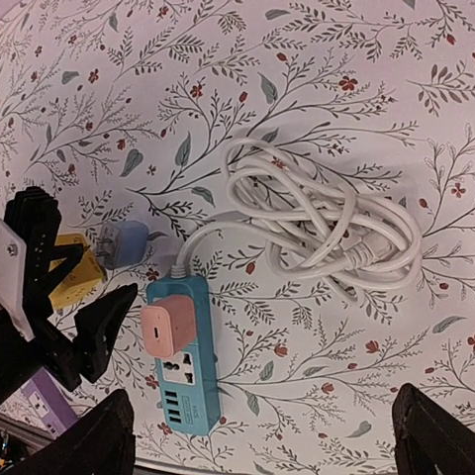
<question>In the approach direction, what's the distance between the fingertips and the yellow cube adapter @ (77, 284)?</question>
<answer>189mm</answer>
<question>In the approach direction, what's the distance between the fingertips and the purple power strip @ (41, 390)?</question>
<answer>178mm</answer>
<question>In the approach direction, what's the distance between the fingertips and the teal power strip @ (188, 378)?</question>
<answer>143mm</answer>
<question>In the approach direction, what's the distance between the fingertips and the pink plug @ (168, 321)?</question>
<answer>127mm</answer>
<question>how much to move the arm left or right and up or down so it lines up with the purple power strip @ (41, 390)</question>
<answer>left: 296mm / down: 255mm</answer>
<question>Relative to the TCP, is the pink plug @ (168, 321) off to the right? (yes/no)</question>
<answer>no</answer>
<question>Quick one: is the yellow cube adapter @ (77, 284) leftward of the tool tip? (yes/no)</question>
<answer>yes</answer>
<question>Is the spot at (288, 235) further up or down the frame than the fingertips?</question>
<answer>up</answer>
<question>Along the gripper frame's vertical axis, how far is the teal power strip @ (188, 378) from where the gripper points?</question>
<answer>down: 152mm</answer>
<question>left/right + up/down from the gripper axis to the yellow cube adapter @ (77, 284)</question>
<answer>left: 178mm / down: 81mm</answer>
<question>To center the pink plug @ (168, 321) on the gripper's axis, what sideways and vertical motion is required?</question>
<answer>left: 67mm / down: 70mm</answer>
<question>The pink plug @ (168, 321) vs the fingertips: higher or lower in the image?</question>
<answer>higher</answer>
